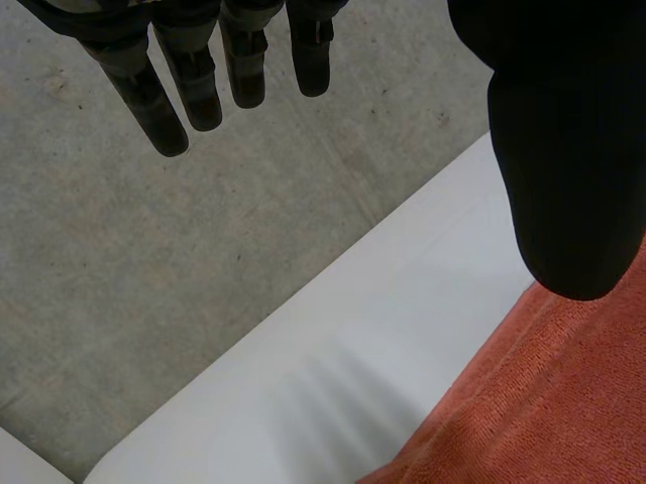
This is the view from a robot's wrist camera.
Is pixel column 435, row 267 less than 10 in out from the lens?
no
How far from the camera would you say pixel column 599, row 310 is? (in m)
Maybe 0.267 m.
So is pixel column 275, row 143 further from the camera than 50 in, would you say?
no
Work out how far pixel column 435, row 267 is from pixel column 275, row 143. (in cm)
About 29.7 cm, straight-line.
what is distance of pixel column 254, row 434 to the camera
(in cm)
I'd say 39.1 cm.
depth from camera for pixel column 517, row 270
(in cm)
That's 36.2 cm.
